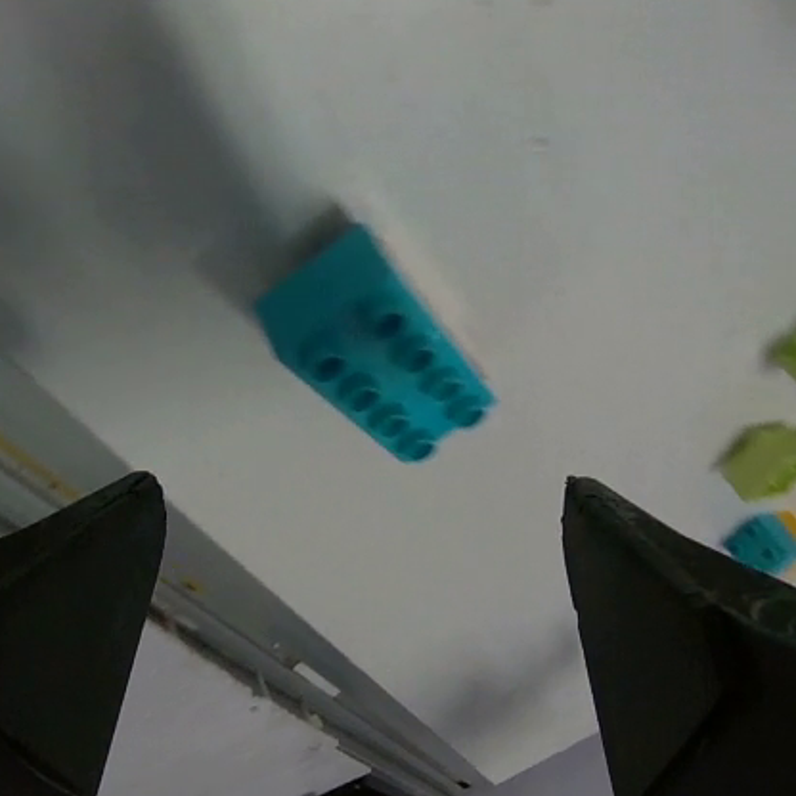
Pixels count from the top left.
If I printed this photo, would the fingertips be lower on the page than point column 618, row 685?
No.

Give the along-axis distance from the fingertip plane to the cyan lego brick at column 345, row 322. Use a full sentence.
The along-axis distance from the fingertips to the cyan lego brick at column 345, row 322 works out to 3.4 cm.

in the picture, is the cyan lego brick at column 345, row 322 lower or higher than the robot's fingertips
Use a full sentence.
In the picture, the cyan lego brick at column 345, row 322 appears higher than the robot's fingertips.

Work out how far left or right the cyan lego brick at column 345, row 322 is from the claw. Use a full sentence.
The left/right gap between the gripper fingers and the cyan lego brick at column 345, row 322 measures 0.4 cm left.

